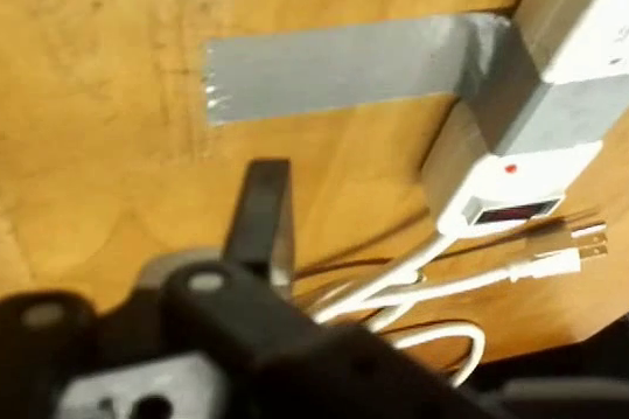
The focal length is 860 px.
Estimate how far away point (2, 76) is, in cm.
21.9
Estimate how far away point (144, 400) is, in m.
0.113
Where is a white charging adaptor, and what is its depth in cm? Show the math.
Position in the image: (490, 191)
Edge pixels: (425, 161), (562, 199)
Apparent size = √((562 − 425)² + (199 − 161)²) = 142 px
True size ≈ 5.4 cm
Depth = focal length × true size / apparent size = 860 × 5.4 / 142 = 32.7 cm
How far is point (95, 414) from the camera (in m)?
0.106
